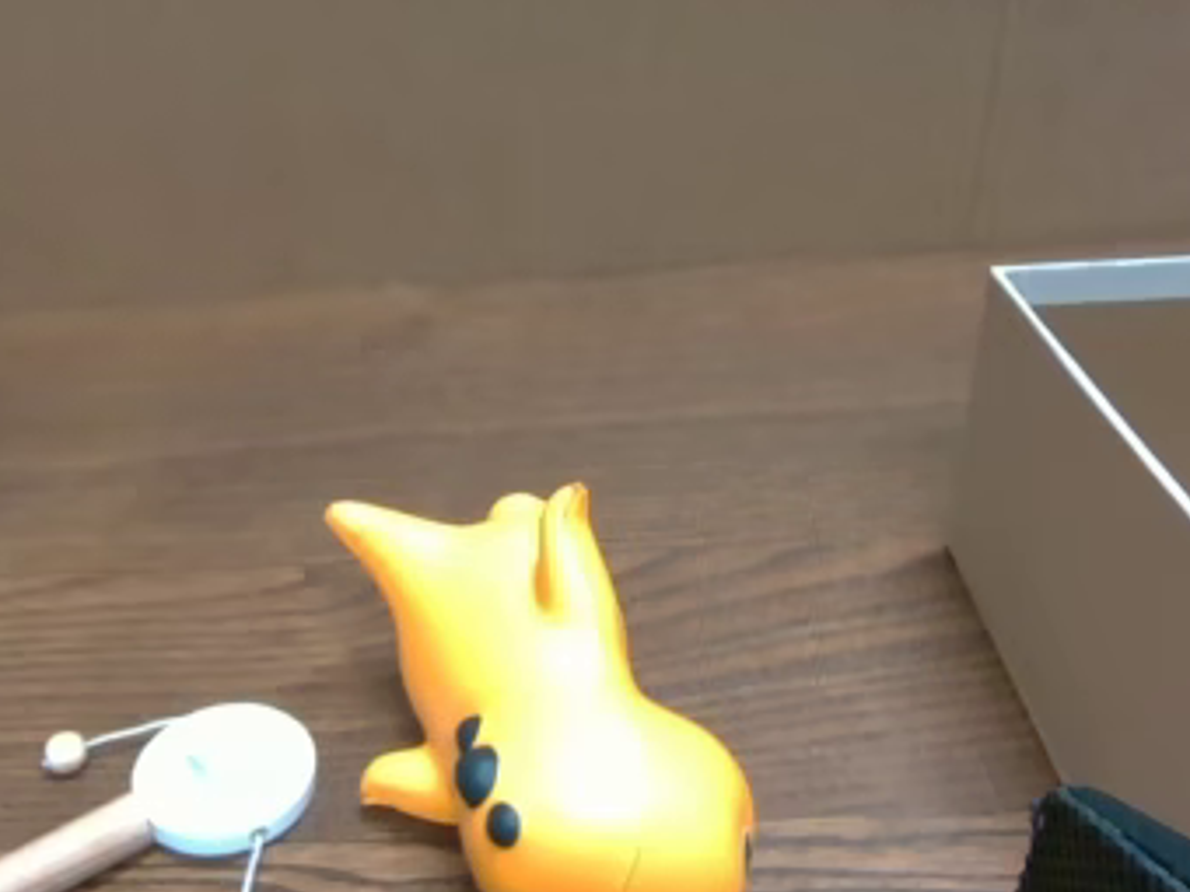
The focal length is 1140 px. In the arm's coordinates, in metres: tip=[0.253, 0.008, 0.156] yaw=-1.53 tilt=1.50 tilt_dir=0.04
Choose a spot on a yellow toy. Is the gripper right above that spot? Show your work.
Yellow toy: pixel (586, 785)
Where the gripper would land: below the image
Error right in the image ≈ 0.016 m
Error up in the image ≈ 0.101 m
Image right, in the arm's axes = (cos(yaw), sin(yaw)) = (cos(-1.53), sin(-1.53)) = (0.041, -0.999)
Image up, in the arm's axes = (-sin(yaw), cos(yaw)) = (0.999, 0.041)
Move = error right × image right + error up × image up = 0.016 × (0.041, -0.999) + 0.101 × (0.999, 0.041) = (0.102, -0.012) m
Goal = tip + move = (0.253, 0.008) + (0.102, -0.012) = (0.355, -0.004) m
Length of the move = √(0.102² + (-0.012)²) = 0.103 m
Lined up (within 0.02 m)? 0.103 ≥ 0.02, so no
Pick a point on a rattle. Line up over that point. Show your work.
Rattle: pixel (229, 764)
Where the gripper would land: below the image
Error right in the image ≈ -0.079 m
Error up in the image ≈ 0.160 m
Image right, in the arm's axes = (cos(yaw), sin(yaw)) = (cos(-1.53), sin(-1.53)) = (0.041, -0.999)
Image up, in the arm's axes = (-sin(yaw), cos(yaw)) = (0.999, 0.041)
Move = error right × image right + error up × image up = -0.079 × (0.041, -0.999) + 0.160 × (0.999, 0.041) = (0.157, 0.085) m
Goal = tip + move = (0.253, 0.008) + (0.157, 0.085) = (0.410, 0.093) m
Length of the move = √(0.157² + 0.085²) = 0.179 m
Lined up already (within 0.02 m)? 0.179 ≥ 0.02, so no
